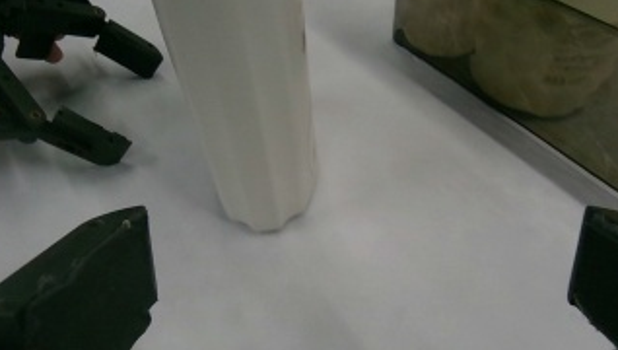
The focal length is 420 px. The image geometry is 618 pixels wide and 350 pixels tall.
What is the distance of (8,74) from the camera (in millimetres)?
221

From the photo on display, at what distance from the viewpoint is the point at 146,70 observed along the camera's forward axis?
0.304 meters

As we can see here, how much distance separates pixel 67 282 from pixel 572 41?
227mm

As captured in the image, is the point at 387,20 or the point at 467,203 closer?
the point at 467,203

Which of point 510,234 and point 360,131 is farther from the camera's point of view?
point 360,131

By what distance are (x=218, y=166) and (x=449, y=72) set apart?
0.177 meters

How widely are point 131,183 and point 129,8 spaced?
0.202m

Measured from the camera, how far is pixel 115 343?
0.071 metres

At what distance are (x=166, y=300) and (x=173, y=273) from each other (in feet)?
0.047

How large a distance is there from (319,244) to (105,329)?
14.8 cm

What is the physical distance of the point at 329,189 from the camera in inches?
9.16

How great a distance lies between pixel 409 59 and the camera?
304mm

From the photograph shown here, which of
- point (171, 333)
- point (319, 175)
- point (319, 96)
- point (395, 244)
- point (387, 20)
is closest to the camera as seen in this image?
point (171, 333)

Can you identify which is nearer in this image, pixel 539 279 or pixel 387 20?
pixel 539 279

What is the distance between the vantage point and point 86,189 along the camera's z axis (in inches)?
9.66

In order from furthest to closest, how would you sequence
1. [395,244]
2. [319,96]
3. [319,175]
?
[319,96]
[319,175]
[395,244]

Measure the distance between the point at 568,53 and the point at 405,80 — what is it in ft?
0.343

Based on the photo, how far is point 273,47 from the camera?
0.474 ft

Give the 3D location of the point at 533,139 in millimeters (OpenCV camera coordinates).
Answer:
(133, -21, 246)

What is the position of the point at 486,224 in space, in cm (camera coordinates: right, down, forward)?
(9.1, 2.5, 21.1)

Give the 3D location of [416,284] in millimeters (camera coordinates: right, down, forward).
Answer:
(50, 51, 193)

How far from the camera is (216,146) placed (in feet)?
0.579

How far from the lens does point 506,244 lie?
203mm
